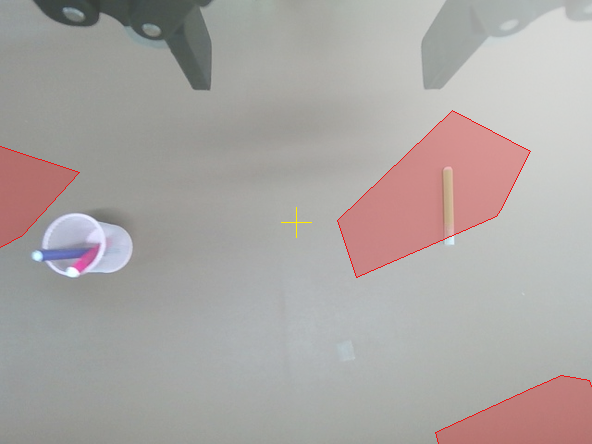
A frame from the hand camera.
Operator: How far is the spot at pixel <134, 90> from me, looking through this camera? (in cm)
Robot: 64.9 centimeters
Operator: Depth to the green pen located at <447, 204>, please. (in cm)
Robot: 60.2 centimeters
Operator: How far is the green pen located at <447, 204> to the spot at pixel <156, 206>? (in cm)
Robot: 49.6 centimeters
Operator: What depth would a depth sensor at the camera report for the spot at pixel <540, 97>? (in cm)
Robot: 63.1 centimeters
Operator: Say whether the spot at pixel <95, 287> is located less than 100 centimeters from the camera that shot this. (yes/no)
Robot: yes
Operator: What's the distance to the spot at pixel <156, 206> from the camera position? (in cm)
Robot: 62.0 centimeters
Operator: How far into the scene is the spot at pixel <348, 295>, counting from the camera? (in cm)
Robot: 59.3 centimeters
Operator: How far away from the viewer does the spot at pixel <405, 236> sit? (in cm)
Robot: 60.4 centimeters
